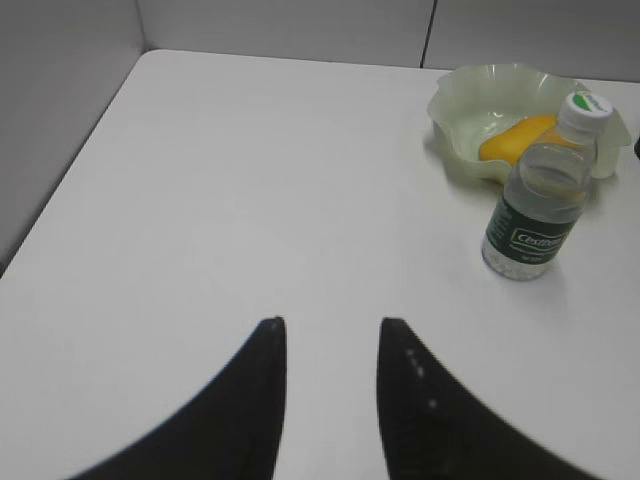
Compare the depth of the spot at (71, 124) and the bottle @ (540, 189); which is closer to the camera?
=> the bottle @ (540, 189)
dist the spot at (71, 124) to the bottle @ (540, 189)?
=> around 46.0 cm
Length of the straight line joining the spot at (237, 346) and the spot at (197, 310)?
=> around 4.8 cm
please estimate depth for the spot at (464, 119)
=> around 60.4 cm
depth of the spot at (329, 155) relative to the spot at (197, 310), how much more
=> around 15.2 cm
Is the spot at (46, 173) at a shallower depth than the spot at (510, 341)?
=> no
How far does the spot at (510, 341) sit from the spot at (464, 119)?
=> around 30.1 cm
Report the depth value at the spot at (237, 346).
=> around 38.7 cm
